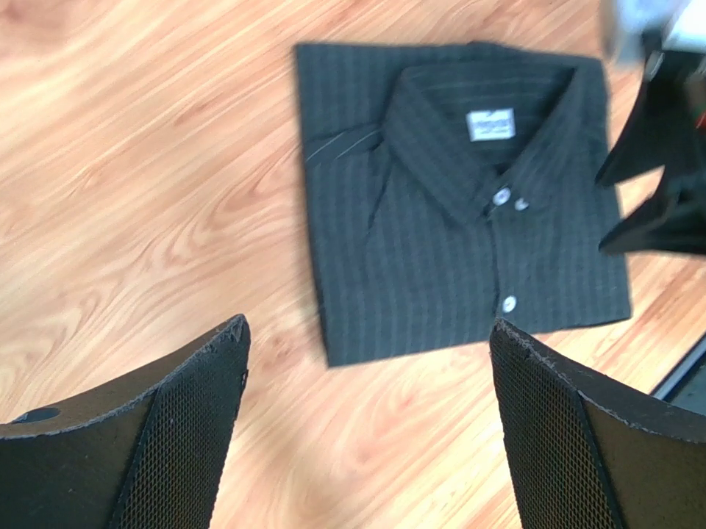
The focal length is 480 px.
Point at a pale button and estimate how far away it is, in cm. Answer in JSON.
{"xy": [502, 195], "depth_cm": 36.5}
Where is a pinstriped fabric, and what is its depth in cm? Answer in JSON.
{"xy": [427, 254], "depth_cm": 38.1}
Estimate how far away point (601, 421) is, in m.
0.077
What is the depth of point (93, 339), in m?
0.318
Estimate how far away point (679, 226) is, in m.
0.269
